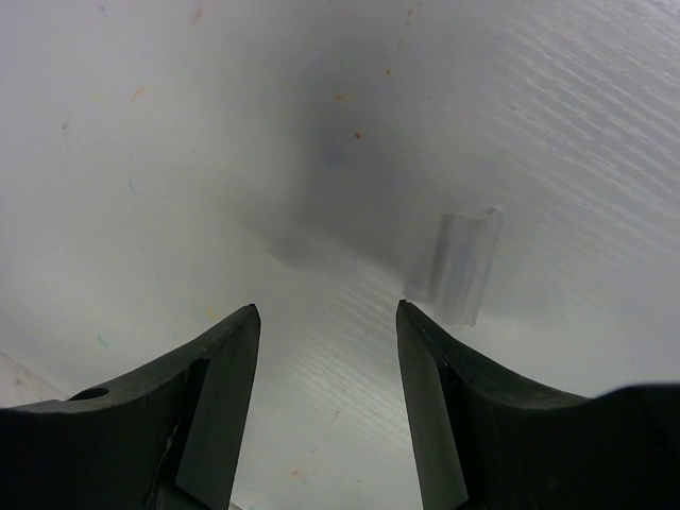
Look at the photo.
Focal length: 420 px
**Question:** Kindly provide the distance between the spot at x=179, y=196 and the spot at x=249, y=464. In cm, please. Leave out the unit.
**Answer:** 17.1

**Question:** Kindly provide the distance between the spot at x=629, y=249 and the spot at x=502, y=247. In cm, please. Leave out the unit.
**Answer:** 3.7

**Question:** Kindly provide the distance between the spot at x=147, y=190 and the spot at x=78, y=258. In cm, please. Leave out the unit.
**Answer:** 7.0

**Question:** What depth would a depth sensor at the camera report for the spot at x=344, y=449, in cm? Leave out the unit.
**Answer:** 21.7

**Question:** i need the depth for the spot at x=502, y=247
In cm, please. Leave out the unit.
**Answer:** 13.9

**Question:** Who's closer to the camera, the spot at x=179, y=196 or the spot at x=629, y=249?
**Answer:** spot at x=629, y=249

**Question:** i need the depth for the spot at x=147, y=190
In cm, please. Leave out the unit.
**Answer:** 17.8

